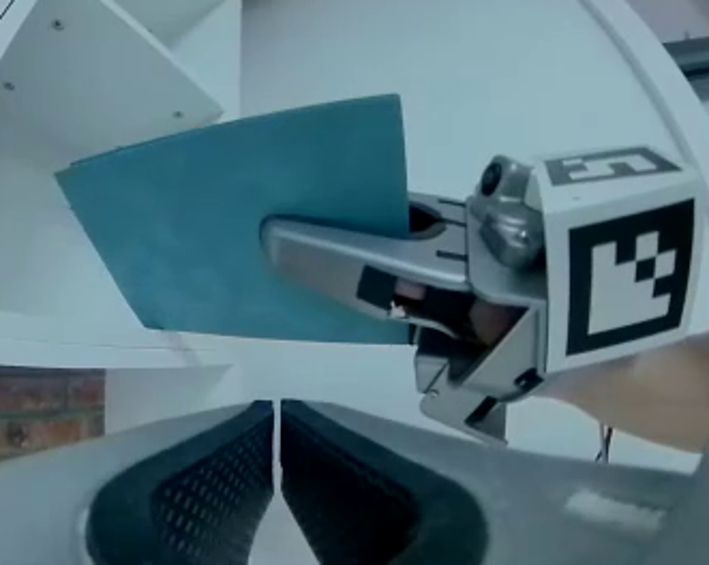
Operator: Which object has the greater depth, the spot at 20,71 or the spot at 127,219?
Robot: the spot at 20,71
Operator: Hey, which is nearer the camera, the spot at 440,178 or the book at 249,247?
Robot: the book at 249,247
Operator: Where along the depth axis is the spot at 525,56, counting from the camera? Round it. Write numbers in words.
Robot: sixty-one centimetres
